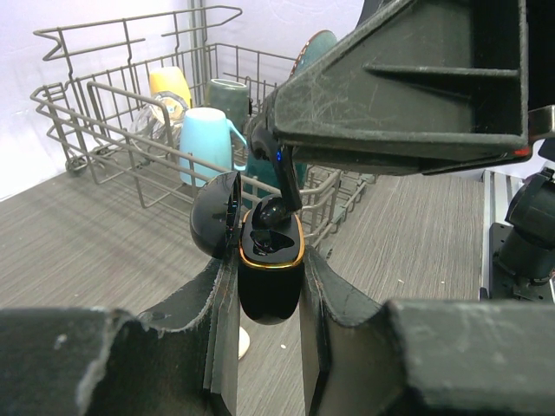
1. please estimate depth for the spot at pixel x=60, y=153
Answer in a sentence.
The depth is 23.7 inches.
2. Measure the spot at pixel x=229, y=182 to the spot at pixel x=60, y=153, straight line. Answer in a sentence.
It's about 24.3 inches.
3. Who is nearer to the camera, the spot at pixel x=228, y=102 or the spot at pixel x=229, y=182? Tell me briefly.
the spot at pixel x=229, y=182
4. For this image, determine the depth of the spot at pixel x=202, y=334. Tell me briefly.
Roughly 2.5 inches from the viewpoint.
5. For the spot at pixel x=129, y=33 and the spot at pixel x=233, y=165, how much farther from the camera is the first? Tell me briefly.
by 3.6 inches
